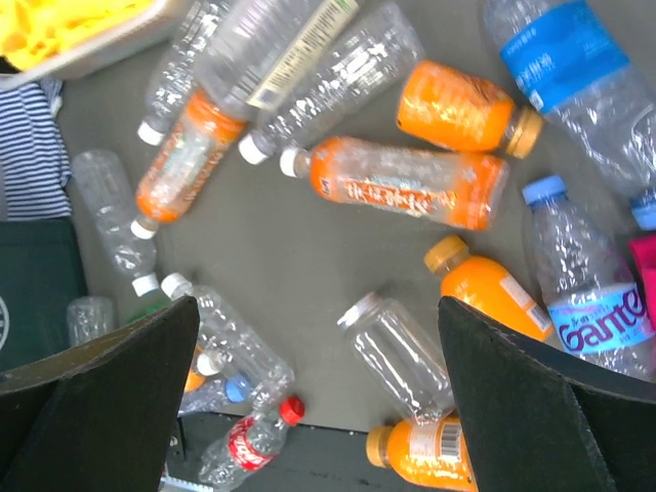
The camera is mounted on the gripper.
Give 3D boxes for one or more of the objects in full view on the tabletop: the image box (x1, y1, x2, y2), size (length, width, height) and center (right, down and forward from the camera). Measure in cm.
orange juice bottle: [398, 60, 543, 158], [11.1, 6.1, 6.0], [12.5, -11.2, 34.7] cm
orange juice bottle: [280, 137, 508, 230], [21.5, 6.0, 6.1], [5.4, -6.7, 38.7] cm
orange juice bottle: [131, 89, 246, 239], [20.8, 5.5, 6.3], [-17.5, -8.3, 49.6] cm

